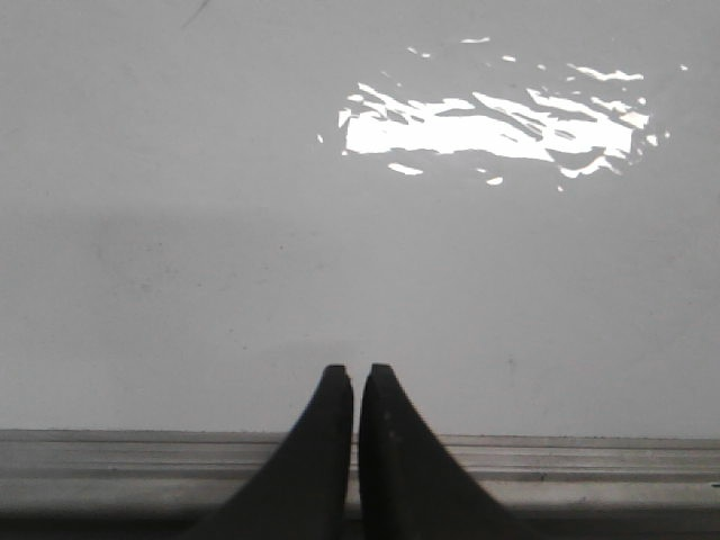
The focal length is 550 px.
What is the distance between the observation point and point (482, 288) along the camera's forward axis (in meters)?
0.167

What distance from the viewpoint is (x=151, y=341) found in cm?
15.5

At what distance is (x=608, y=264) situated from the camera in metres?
0.172

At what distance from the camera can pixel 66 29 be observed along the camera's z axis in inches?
6.81

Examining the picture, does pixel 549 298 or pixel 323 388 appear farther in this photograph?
pixel 549 298

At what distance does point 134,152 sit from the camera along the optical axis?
0.547ft

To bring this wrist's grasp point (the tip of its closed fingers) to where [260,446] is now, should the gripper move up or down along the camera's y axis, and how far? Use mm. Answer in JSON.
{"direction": "down", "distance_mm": 20}

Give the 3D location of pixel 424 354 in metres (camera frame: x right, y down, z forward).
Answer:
(0.019, 0.031, 0.161)

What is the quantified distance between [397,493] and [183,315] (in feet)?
0.340

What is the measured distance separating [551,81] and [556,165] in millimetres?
29

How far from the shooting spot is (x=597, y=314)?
16.8 cm

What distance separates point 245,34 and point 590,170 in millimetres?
118

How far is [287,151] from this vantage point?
17.0 centimetres

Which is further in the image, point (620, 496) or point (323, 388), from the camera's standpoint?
point (620, 496)

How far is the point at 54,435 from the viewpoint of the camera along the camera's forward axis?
0.147m

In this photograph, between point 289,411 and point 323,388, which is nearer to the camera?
point 323,388

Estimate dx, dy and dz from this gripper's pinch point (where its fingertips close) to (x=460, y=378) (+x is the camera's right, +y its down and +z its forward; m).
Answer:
(0.029, 0.005, 0.044)

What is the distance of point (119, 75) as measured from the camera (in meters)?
0.172

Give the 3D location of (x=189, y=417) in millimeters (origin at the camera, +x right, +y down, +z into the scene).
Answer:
(-47, 46, 152)

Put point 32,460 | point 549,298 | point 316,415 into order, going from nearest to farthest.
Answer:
1. point 316,415
2. point 32,460
3. point 549,298

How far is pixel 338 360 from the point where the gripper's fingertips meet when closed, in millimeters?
43

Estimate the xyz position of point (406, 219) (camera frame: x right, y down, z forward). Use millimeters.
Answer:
(14, -8, 169)

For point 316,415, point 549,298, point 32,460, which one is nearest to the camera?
point 316,415

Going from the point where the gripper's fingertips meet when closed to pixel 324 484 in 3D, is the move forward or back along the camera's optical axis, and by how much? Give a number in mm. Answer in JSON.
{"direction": "back", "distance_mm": 45}

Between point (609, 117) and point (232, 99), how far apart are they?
12.1cm

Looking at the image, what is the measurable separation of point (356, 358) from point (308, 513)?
9.5 cm

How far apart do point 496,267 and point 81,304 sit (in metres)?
0.120
